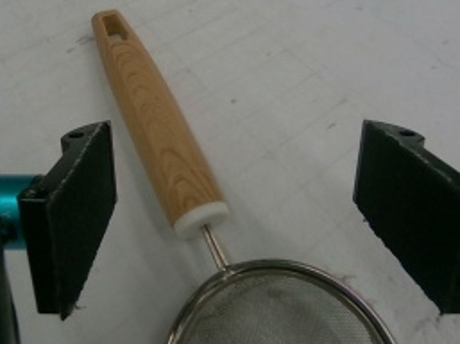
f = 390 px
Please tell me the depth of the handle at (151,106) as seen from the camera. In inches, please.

5.9 in

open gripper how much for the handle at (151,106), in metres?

0.021 m

